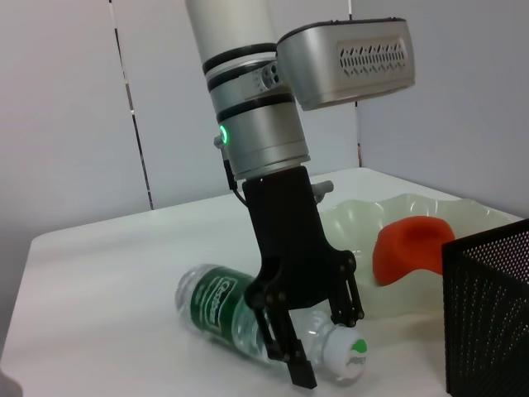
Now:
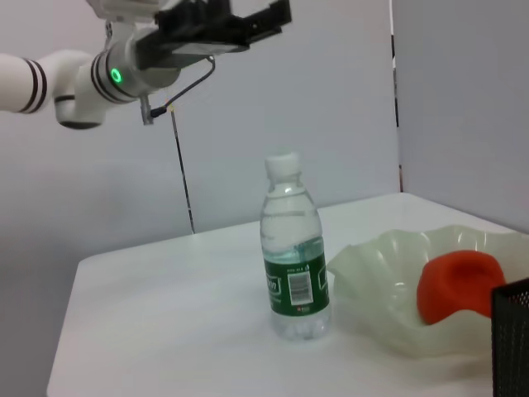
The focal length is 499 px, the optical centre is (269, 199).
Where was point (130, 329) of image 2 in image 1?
[88, 305]
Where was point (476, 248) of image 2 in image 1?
[428, 214]
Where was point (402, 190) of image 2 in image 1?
[360, 165]
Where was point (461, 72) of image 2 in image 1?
[414, 45]
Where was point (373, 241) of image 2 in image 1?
[331, 210]
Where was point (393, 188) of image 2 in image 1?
[352, 163]
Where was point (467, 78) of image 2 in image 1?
[419, 52]
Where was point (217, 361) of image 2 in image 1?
[179, 331]
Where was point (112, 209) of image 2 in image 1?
[65, 187]
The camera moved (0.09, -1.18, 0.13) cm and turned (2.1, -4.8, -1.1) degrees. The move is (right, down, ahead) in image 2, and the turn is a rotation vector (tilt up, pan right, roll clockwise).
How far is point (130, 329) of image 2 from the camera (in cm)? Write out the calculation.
Match in image 1: (88, 305)
Lens distortion: small
Corrected for the turn = (88, 305) rotated by (-2.1, 4.8, 1.1) degrees = (131, 318)
Parallax in y = 318 - 329 = -11 px
Pixels from centre = 318 - 199 = 119 px
Depth = (focal length * move down - pixels from centre * move ahead) / parallax = (499 * (-1.18) - 119 * 0.13) / (-11) = (-588.82 - 15.47) / (-11) = -604.29 / (-11) = 54.9 cm
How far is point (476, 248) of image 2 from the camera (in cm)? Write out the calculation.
Match in image 1: (428, 214)
Lens distortion: small
Corrected for the turn = (428, 214) rotated by (-2.1, 4.8, 1.1) degrees = (475, 237)
Parallax in y = 237 - 248 = -11 px
Pixels from centre = 237 - 199 = 38 px
Depth = (focal length * move down - pixels from centre * move ahead) / parallax = (499 * (-1.18) - 38 * 0.13) / (-11) = (-588.82 - 4.94) / (-11) = -593.76 / (-11) = 54.0 cm
